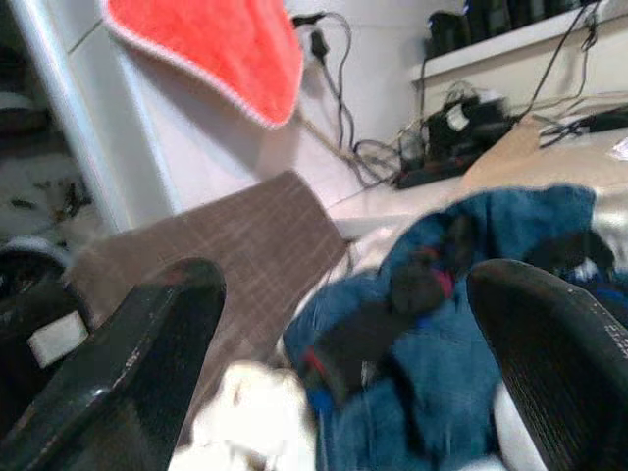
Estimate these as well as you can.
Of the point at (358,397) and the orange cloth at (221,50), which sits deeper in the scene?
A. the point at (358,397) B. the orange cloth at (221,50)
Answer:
B. the orange cloth at (221,50)
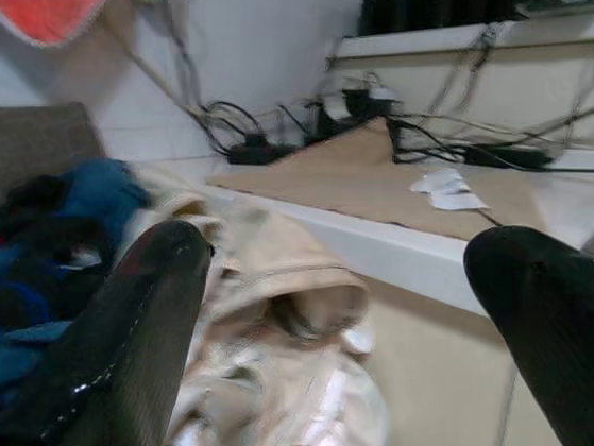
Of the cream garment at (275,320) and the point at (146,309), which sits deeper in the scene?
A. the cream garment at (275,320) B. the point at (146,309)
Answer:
A. the cream garment at (275,320)
